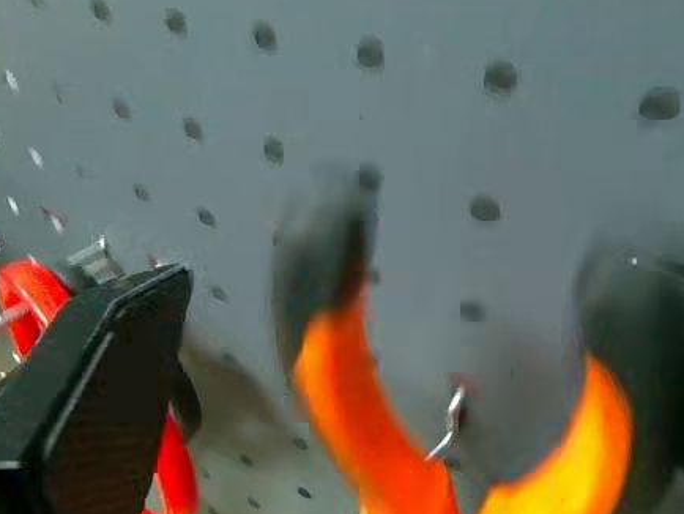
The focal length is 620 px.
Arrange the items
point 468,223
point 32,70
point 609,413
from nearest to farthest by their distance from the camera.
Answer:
1. point 609,413
2. point 468,223
3. point 32,70

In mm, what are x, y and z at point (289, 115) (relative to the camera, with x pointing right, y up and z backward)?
(-11, 29, -129)

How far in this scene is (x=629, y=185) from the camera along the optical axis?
0.100 meters

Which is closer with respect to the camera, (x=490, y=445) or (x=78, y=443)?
(x=78, y=443)

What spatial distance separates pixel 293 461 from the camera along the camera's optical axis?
0.189 meters

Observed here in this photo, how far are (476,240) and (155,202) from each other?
3.46 inches

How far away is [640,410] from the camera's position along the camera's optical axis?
0.086 meters

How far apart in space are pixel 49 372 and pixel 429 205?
0.076 meters

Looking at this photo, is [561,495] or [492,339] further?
[492,339]

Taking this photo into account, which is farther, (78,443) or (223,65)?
(223,65)

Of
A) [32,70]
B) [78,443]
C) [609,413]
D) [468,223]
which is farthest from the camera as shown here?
[32,70]

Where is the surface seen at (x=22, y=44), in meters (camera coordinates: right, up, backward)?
(-0.084, 0.056, -0.161)

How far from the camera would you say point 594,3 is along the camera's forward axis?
9.0cm

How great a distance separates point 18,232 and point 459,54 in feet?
0.555

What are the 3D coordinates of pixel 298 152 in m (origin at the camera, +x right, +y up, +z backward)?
(-0.009, 0.022, -0.132)

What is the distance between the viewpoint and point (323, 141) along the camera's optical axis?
12.7cm

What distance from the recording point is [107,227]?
180 millimetres

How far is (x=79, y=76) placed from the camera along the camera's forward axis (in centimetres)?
15.5

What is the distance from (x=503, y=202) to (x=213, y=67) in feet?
0.222

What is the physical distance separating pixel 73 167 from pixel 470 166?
0.118 m

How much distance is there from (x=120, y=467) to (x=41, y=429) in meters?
0.016

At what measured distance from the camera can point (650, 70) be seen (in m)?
0.091

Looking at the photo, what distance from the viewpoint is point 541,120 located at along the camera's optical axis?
102 millimetres
